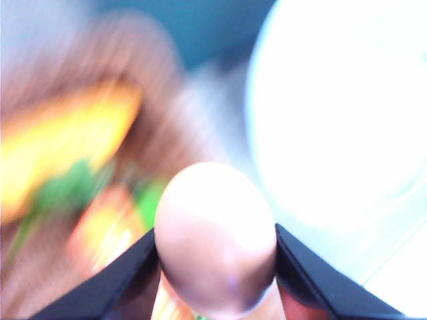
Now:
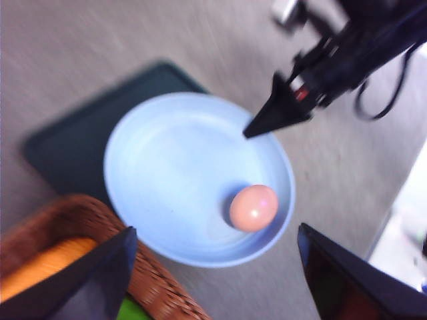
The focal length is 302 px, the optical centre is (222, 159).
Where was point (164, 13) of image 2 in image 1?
out of view
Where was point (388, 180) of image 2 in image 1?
out of view
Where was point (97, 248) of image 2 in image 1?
on the gripper
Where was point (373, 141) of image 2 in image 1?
out of view
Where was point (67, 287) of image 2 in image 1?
on the gripper
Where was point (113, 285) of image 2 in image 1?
on the gripper
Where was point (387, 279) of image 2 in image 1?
on the gripper
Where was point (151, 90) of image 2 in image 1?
out of view
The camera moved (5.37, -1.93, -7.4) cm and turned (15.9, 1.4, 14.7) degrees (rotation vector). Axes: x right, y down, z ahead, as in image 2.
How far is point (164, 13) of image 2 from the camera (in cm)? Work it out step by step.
Match in image 1: out of view, so can't triangulate
Depth by eye ~ 60.2 cm
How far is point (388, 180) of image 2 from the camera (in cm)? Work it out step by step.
Match in image 1: out of view, so can't triangulate
Depth by eye ~ 50.8 cm
